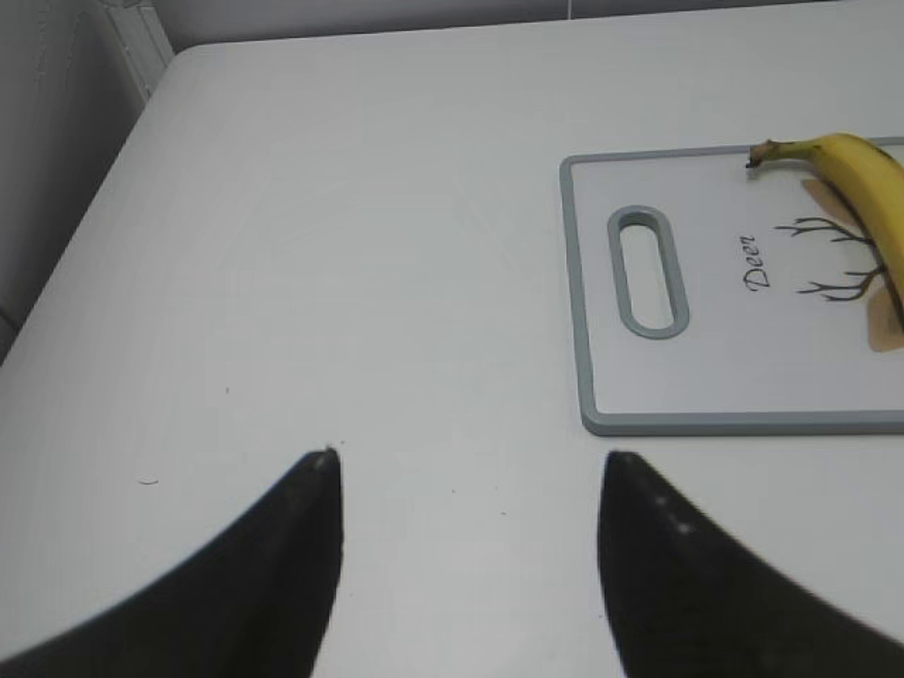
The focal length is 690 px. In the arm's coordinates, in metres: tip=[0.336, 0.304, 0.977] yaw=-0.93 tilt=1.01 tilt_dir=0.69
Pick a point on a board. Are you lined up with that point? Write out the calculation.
Board: at (593, 283)
Spot straight below the gripper: below the picture
Offset right in the picture: about 0.068 m
Offset up in the picture: about 0.238 m
Picture right, in the arm's axes = (cos(yaw), sin(yaw)) = (cos(-0.93), sin(-0.93)) = (0.598, -0.802)
Picture up, in the arm's axes = (-sin(yaw), cos(yaw)) = (0.802, 0.598)
Move = offset right * picture right + offset up * picture up = 0.068 * (0.598, -0.802) + 0.238 * (0.802, 0.598) = (0.232, 0.088) m
New position = tip + move = (0.336, 0.304) + (0.232, 0.088) = (0.568, 0.392) m
Distance to move = sqrt(0.232^2 + 0.088^2) = 0.248 m
Lined up (within 0.02 m)? 0.248 >= 0.02, so no
